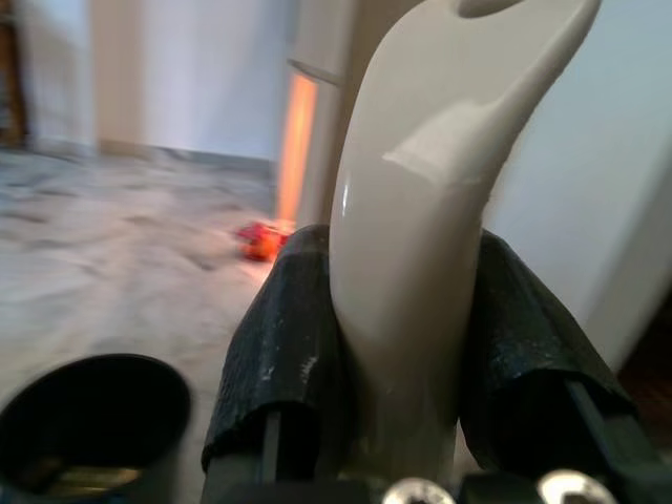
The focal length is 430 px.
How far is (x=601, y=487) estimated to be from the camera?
0.212ft

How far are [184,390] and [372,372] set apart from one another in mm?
768

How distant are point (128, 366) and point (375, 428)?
32.85 inches

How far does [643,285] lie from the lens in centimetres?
76.2

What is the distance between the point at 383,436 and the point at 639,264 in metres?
0.854

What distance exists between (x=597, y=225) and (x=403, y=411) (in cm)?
87.5

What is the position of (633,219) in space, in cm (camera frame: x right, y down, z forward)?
(52.0, -4.8, 74.2)

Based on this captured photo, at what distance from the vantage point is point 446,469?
7.1cm

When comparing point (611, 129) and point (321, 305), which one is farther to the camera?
point (611, 129)

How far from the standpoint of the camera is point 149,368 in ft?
2.554

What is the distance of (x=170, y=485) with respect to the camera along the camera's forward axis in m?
0.679

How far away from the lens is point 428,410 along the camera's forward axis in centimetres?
6.4

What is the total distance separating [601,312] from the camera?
2.578ft

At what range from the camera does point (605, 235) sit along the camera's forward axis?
77.9 centimetres

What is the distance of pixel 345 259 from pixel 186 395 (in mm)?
767

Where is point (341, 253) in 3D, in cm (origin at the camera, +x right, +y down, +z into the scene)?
(0.1, 0.1, 6.0)

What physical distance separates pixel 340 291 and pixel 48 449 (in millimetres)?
936

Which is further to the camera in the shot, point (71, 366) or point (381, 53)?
point (71, 366)

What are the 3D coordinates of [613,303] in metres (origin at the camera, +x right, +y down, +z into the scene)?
(0.504, 0.103, 0.771)

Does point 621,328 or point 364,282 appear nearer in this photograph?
point 364,282

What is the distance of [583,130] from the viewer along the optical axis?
0.835m
